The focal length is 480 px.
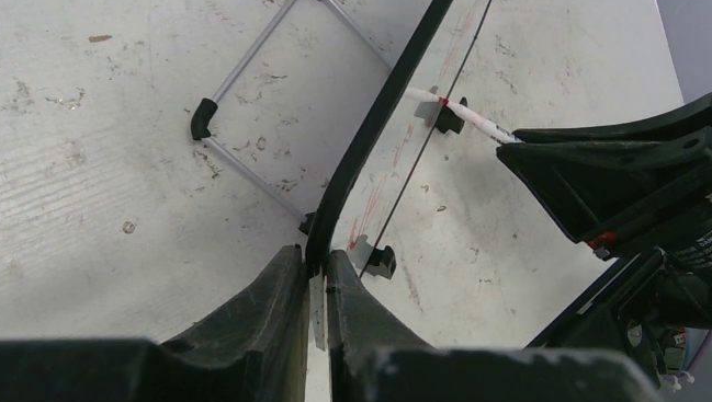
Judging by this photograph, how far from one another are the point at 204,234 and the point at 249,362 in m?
0.237

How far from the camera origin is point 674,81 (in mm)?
677

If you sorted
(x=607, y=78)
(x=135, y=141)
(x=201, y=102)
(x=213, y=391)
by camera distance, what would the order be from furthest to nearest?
1. (x=607, y=78)
2. (x=201, y=102)
3. (x=135, y=141)
4. (x=213, y=391)

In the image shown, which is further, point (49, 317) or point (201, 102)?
point (201, 102)

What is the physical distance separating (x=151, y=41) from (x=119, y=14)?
0.022 m

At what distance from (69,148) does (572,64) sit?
0.500m

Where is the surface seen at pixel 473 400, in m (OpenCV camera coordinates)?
(0.008, 0.013, 0.032)

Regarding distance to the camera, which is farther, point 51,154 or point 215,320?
point 51,154

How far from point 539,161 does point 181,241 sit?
23.1cm

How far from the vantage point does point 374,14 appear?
1.244 feet

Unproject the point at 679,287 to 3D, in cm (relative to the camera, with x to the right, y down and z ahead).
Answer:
(36.0, 9.7, 54.2)

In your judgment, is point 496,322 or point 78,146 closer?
point 78,146

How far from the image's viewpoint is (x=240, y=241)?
0.298m

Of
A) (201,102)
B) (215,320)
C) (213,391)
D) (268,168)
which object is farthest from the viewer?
(268,168)

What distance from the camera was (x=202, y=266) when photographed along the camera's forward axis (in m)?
0.283

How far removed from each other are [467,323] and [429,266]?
0.065 m

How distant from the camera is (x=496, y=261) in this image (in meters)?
0.433

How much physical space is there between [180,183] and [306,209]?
0.087m

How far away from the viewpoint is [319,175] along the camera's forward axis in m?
0.336

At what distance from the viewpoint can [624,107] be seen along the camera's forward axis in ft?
1.940

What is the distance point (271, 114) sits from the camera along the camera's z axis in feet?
1.048

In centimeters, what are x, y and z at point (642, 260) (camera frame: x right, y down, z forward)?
(33.2, 6.9, 56.4)

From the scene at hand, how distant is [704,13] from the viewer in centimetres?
69.5
